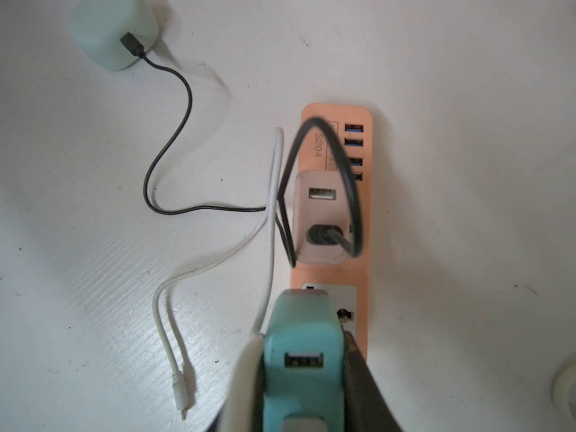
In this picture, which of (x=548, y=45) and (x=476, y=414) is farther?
(x=548, y=45)

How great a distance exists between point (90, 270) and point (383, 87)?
0.265 m

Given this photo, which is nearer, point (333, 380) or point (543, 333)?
point (333, 380)

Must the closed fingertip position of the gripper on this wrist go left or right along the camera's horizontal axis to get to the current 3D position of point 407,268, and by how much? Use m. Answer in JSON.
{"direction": "right", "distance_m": 0.086}

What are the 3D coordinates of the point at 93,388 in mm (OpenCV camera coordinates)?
(-133, 111, 175)

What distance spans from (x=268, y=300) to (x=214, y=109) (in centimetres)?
14.7

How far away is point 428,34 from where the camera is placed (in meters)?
0.205

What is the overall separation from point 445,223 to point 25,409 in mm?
322

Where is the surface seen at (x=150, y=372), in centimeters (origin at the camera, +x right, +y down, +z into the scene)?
(-9.5, 10.2, 17.6)

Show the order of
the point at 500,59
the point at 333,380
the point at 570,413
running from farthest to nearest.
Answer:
the point at 500,59 → the point at 570,413 → the point at 333,380

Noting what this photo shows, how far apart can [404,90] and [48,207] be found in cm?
29.3

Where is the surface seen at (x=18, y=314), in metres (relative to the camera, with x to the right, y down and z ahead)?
(-0.190, 0.065, 0.182)

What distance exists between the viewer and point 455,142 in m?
0.192

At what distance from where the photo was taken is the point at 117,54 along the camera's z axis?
19.4 centimetres

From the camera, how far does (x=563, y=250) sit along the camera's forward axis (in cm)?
17.9

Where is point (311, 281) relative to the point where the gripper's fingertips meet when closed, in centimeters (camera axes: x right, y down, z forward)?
(1.0, -1.2, 5.3)

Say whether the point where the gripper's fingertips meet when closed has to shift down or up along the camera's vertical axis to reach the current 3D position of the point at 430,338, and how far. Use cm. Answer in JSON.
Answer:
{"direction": "down", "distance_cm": 3.5}

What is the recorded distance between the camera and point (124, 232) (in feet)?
0.615

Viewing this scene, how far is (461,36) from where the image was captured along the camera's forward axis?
0.204 metres

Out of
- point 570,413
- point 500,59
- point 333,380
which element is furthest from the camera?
point 500,59

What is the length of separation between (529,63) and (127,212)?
0.356 meters

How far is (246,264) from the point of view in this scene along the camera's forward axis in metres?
0.183

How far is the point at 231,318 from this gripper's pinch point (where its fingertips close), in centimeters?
9.6

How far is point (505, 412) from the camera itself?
16.6 centimetres

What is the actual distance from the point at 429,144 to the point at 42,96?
0.315 m

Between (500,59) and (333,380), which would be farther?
(500,59)

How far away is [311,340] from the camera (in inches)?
3.17
